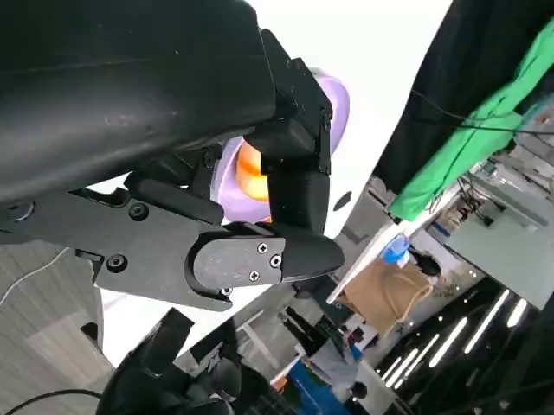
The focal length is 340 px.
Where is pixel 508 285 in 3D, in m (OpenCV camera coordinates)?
(0.724, 0.247, 1.076)

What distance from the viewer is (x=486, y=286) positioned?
16.334 ft

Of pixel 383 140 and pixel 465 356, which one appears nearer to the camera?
pixel 383 140

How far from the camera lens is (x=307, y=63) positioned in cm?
33.3

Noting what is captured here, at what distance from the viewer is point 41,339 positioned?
4.683ft

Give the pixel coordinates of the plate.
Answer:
(338, 111)

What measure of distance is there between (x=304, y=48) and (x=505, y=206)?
1.337m

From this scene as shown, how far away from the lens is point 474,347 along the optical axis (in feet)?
14.488

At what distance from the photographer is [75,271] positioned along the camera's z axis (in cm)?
129.3

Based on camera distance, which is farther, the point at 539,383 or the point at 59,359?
the point at 539,383

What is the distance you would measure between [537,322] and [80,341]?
14.829 feet

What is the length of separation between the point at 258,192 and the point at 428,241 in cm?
590.4

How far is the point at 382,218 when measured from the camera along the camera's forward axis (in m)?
1.056

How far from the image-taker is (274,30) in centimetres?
27.5

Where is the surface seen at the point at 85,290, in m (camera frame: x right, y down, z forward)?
(-0.818, 0.341, 1.409)

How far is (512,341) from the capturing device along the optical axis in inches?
156.24

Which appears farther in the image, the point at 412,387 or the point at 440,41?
the point at 412,387

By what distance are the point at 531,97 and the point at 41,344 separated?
1.951 metres
